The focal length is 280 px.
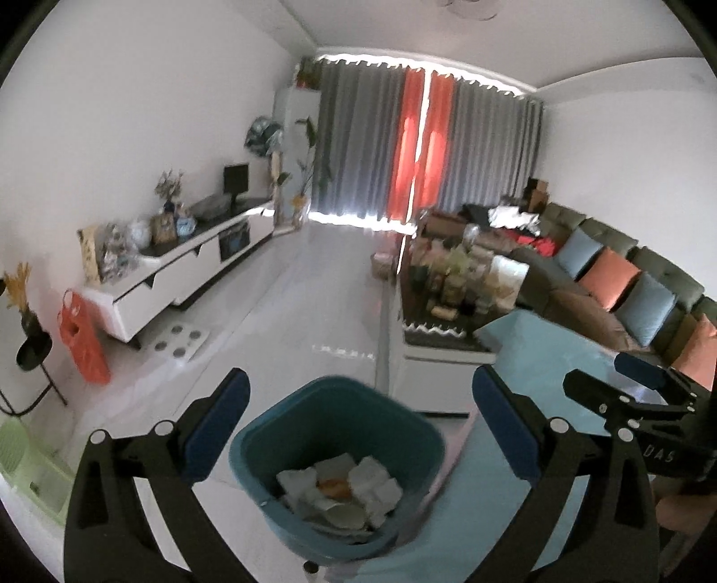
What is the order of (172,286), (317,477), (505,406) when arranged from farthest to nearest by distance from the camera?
(172,286) > (317,477) > (505,406)

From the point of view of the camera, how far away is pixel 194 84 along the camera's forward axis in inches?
52.83

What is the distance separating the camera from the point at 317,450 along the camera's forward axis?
13.78 inches

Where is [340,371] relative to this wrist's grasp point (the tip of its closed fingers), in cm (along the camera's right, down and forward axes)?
(-9.9, 34.9, 116.0)

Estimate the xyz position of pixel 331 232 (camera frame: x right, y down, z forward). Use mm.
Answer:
(-349, -693, 3210)

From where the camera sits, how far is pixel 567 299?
1379 millimetres

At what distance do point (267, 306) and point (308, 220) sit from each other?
219.2 cm

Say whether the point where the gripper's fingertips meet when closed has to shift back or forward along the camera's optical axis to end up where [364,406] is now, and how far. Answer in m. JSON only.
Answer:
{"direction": "forward", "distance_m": 0.184}

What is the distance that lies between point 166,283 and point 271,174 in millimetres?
2059

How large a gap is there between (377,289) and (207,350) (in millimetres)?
1300

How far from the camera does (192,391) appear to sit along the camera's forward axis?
976mm

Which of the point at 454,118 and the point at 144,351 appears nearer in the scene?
the point at 144,351

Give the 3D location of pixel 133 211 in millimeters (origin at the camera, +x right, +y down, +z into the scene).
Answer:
(-1409, -492, 1216)

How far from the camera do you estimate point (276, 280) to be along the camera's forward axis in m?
2.034

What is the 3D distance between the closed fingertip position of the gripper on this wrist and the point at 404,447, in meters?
0.232

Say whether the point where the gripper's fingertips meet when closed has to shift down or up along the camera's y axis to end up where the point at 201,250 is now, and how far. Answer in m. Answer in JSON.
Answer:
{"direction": "up", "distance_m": 0.306}

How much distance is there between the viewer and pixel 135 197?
120.3 centimetres

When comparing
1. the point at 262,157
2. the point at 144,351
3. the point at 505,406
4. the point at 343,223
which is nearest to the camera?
the point at 505,406

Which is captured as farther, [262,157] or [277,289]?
[262,157]

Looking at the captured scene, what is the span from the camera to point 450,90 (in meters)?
2.787

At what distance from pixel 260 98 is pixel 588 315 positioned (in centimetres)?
354.7

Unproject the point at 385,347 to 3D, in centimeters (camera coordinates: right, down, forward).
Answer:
(13.6, 30.6, 149.2)

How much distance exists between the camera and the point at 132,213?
47.76 inches

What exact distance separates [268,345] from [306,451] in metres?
1.116

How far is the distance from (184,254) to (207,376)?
776mm

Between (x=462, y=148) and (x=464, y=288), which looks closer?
(x=464, y=288)

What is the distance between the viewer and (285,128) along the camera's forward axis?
272.4 centimetres
